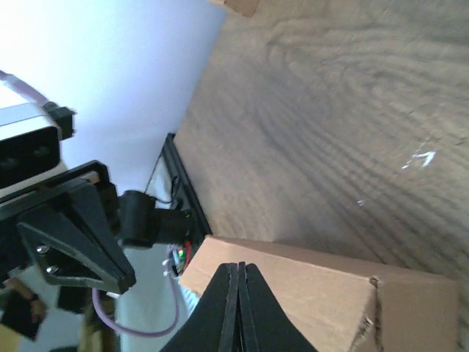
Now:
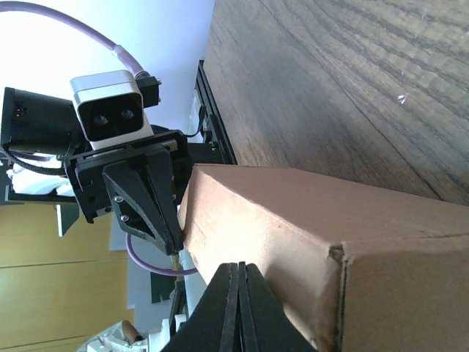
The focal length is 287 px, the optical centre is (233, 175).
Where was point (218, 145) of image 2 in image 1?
[190, 213]
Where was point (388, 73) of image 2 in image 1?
[350, 186]
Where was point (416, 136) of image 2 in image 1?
[370, 227]
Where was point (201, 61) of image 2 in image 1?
[171, 135]
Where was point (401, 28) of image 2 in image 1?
[358, 162]
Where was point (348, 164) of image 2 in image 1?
[323, 241]
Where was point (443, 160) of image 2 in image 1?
[387, 244]
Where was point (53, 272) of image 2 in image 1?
out of view
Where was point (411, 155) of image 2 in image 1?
[367, 238]
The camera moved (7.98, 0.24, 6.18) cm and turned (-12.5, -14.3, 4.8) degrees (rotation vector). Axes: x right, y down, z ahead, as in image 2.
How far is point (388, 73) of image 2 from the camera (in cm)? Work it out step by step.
Match in image 1: (350, 186)
Lens distortion: small
Without the rotation = (350, 186) rotated by (12.5, 14.3, -4.8) degrees = (447, 104)
Parallax in x = 447 - 388 = 59 px
Pixels from centre = 447 - 233 = 214 px
Depth = (focal length * move right - pixels from centre * move ahead) / parallax = (287 * 7.98 - 214 * 6.18) / 59 = (2290.26 - 1322.52) / 59 = 967.74 / 59 = 16.4 cm
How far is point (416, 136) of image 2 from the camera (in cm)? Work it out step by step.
Match in image 1: (370, 227)
Lens distortion: small
Without the rotation = (370, 227) rotated by (12.5, 14.3, -4.8) degrees = (472, 150)
Parallax in x = 472 - 416 = 56 px
Pixels from centre = 472 - 233 = 239 px
Depth = (focal length * move right - pixels from centre * move ahead) / parallax = (287 * 7.98 - 239 * 6.18) / 56 = (2290.26 - 1477.02) / 56 = 813.24 / 56 = 14.5 cm
